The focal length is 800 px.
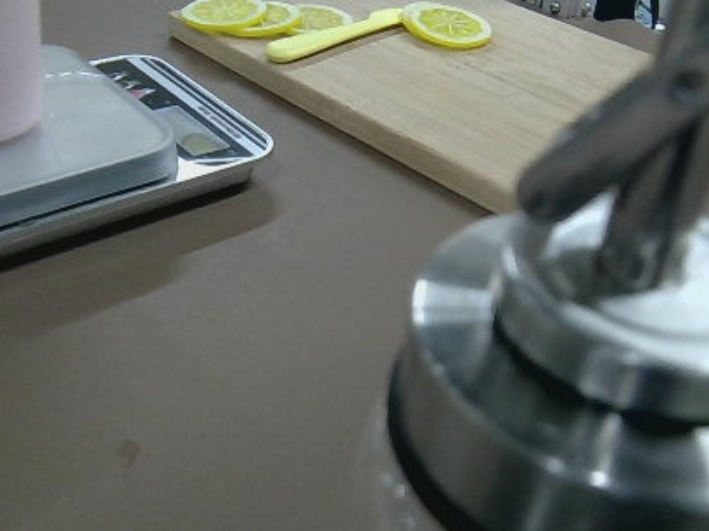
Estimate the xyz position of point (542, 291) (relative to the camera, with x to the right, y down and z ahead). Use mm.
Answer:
(19, 3, 80)

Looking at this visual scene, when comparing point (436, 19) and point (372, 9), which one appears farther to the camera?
point (372, 9)

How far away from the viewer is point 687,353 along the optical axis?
7.3 centimetres

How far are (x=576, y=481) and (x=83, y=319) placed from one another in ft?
0.950

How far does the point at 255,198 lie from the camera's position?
414 mm

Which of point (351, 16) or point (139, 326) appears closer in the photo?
point (139, 326)

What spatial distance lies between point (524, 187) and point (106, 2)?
1.995 feet

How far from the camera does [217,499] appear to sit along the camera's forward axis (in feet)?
0.858

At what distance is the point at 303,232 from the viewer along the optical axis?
0.391m

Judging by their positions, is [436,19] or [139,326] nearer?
[139,326]

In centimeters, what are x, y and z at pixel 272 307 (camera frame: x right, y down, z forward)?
(-3.5, 1.8, 34.4)

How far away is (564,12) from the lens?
2.137ft

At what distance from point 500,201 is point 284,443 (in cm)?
18.7

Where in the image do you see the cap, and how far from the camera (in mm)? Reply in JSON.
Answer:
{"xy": [635, 390], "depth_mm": 74}

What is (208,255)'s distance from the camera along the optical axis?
371mm

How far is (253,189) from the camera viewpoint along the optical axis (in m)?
0.420

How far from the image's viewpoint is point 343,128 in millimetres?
477
